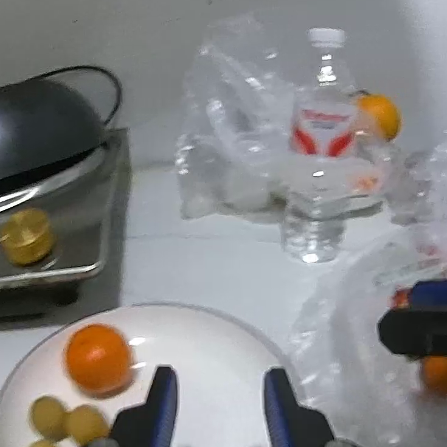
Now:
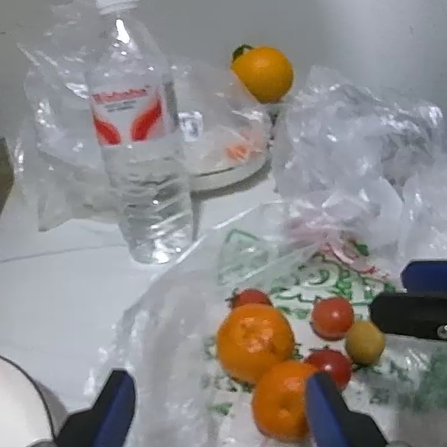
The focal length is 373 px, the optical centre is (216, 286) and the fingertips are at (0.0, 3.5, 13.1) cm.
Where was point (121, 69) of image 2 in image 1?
[325, 95]
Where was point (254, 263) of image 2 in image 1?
[401, 272]
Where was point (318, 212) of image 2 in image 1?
out of view
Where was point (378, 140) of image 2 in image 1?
out of view
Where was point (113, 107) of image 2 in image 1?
[317, 125]
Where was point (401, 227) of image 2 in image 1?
out of view
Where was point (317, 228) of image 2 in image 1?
out of view
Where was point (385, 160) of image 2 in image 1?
out of view
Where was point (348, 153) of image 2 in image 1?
out of view
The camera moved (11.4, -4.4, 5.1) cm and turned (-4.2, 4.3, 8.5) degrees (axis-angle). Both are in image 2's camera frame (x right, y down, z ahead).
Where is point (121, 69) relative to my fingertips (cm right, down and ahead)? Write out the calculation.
Match in image 1: (325, 95)
Lens distortion: too large to triangulate
Estimated depth ≈ 21.9 cm
Right of the camera ≈ -6.5 cm
Down from the camera ≈ -14.9 cm
From the fingertips = (right, down, depth) − fingertips = (-6.5, -14.9, 21.9) − (0.0, 3.5, 13.1) = (-6.5, -18.4, 8.8) cm
Between the fingers? no
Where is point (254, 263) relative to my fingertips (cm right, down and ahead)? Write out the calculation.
Match in image 1: (401, 272)
Lens distortion: too large to triangulate
Estimated depth ≈ 26.8 cm
Right of the camera = (x − centre x) × depth / focal length = (254 − 216) × 26.8 / 373 = 2.7 cm
Down from the camera = (y − centre y) × depth / focal length = (263 − 286) × 26.8 / 373 = -1.7 cm
From the fingertips = (right, down, depth) − fingertips = (2.7, -1.7, 26.8) − (0.0, 3.5, 13.1) = (2.7, -5.2, 13.7) cm
Between the fingers? no
